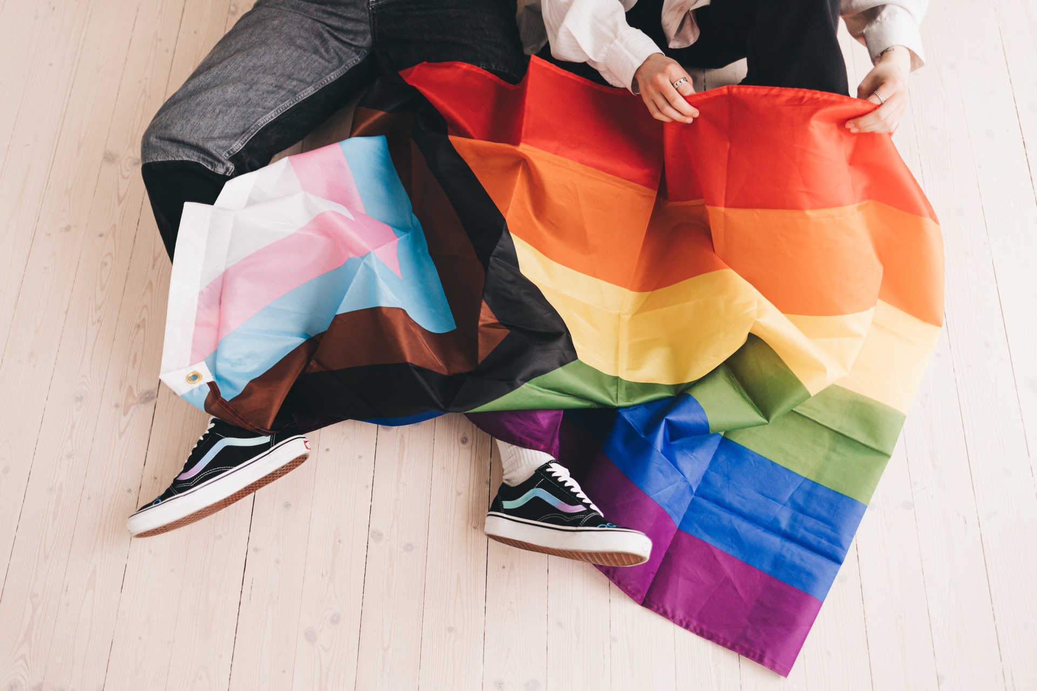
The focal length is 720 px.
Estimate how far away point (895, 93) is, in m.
0.96
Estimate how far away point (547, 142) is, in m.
1.05
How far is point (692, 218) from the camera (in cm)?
107.4
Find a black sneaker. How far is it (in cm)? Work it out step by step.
Pixel: (220, 475)
Edges: (127, 527), (298, 432)
Apparent size = sqrt((298 - 127)^2 + (527 - 432)^2) = 196 px
Real size: about 27.0 cm
Depth = focal length * real size / apparent size = 720 * 27.0 / 196 = 99.2 cm
